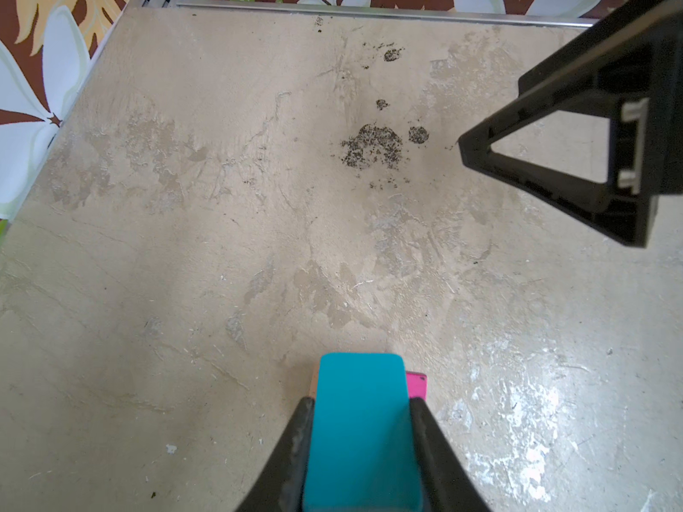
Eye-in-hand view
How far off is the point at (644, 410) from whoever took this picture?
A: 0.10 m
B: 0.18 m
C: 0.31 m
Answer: B
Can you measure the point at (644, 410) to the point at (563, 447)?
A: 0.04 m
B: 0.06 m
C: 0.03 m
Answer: B
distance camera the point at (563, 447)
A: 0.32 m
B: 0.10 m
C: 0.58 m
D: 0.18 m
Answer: D
